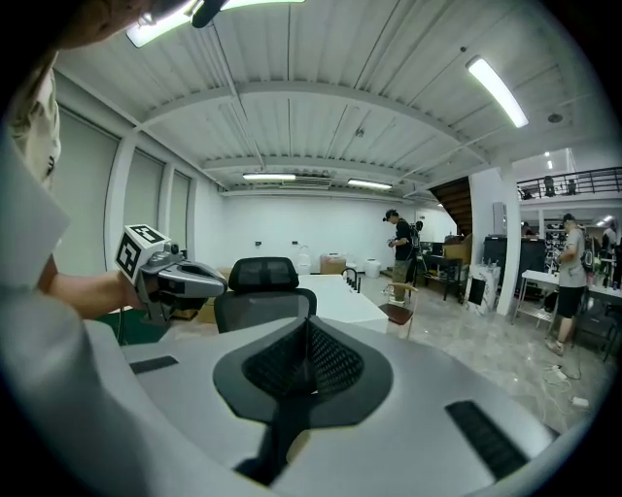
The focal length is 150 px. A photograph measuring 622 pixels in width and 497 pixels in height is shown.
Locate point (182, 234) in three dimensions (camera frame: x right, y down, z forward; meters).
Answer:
(-2.881, -0.242, 2.633)

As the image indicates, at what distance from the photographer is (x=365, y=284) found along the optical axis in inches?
145.13

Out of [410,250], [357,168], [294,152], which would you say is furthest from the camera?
[357,168]

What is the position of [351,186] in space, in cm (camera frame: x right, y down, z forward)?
(127.7, -189.7, 448.3)

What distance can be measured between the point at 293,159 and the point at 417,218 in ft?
15.721

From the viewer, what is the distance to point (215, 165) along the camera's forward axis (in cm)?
263.0

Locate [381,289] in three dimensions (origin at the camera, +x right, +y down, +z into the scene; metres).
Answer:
(1.690, 1.084, 3.291)

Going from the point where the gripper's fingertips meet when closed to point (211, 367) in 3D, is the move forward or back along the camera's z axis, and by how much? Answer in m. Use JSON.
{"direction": "back", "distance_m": 0.064}

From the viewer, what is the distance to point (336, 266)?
3.932 metres

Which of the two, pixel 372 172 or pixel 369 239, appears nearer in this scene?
pixel 372 172

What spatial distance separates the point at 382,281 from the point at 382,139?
3504mm

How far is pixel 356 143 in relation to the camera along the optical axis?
227.7 cm

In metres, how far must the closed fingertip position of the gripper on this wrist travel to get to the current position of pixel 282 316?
0.692

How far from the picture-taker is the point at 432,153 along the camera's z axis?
214.6cm

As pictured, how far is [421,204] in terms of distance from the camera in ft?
15.436

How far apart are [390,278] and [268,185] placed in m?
4.651

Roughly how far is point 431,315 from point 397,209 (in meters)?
3.949

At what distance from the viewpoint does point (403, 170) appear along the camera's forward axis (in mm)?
3083

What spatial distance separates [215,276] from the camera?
21.9 cm

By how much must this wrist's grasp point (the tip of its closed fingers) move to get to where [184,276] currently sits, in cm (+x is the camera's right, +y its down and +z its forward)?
(-18.5, -0.7, 7.0)

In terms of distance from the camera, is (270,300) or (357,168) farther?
(357,168)

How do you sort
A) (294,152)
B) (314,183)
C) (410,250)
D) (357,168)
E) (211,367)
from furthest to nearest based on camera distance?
(314,183), (357,168), (294,152), (410,250), (211,367)

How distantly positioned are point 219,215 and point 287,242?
219.6 centimetres

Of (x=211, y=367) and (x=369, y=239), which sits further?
(x=369, y=239)

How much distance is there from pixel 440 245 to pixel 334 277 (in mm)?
3117

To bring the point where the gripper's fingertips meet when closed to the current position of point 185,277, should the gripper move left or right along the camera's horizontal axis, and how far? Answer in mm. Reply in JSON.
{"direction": "left", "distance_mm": 181}

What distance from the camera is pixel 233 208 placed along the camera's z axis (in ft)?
13.781
